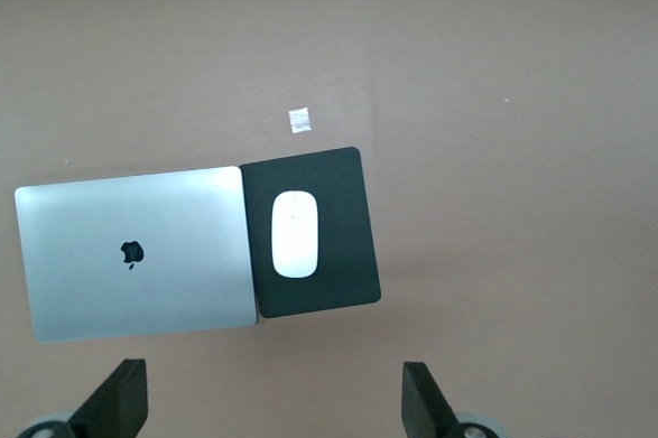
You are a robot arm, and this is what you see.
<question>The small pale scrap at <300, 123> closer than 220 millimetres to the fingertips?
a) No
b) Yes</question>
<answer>a)</answer>
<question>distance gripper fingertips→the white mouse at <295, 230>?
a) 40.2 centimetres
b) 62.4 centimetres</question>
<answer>a)</answer>
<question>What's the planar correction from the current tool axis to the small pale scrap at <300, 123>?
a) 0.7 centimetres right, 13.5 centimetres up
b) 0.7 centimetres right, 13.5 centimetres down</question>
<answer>a)</answer>
